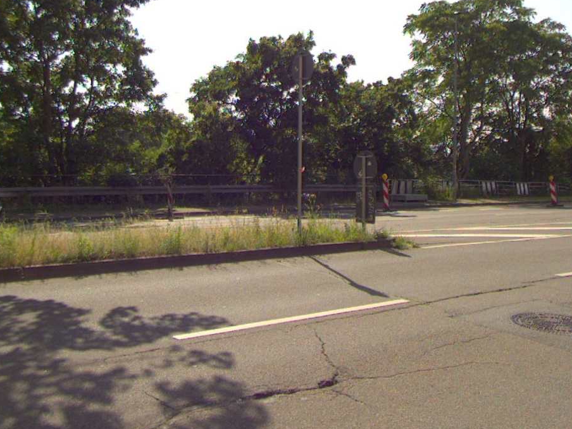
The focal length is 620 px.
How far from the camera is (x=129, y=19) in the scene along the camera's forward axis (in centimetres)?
2432

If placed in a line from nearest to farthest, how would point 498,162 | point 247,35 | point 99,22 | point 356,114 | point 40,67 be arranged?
point 99,22
point 40,67
point 247,35
point 356,114
point 498,162

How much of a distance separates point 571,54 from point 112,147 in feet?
117

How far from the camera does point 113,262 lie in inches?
321

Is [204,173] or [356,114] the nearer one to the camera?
[204,173]

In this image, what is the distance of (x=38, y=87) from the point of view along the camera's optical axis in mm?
22620

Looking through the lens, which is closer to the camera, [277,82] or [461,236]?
[461,236]

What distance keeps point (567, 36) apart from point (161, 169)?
34736mm

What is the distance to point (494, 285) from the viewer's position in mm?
7532

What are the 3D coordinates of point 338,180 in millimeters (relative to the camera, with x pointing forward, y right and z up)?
(30723, 2524, 1658)

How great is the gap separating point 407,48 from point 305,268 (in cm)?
3711

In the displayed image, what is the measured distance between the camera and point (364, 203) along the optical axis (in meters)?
12.0

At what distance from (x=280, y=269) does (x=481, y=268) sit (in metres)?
2.77

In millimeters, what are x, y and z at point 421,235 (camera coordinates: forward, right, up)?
(12070, 2561, -375)

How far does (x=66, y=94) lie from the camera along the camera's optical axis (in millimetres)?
26074

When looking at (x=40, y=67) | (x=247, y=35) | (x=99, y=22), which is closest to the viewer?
(x=99, y=22)

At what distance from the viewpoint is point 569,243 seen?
11.8m

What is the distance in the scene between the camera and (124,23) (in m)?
23.9

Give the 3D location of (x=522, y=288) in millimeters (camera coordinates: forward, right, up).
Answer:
(7486, 2737, -806)

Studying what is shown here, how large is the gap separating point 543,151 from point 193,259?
46565mm

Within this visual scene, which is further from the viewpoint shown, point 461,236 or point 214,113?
point 214,113

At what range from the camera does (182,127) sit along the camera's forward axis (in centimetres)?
2811

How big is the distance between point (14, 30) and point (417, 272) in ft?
60.4
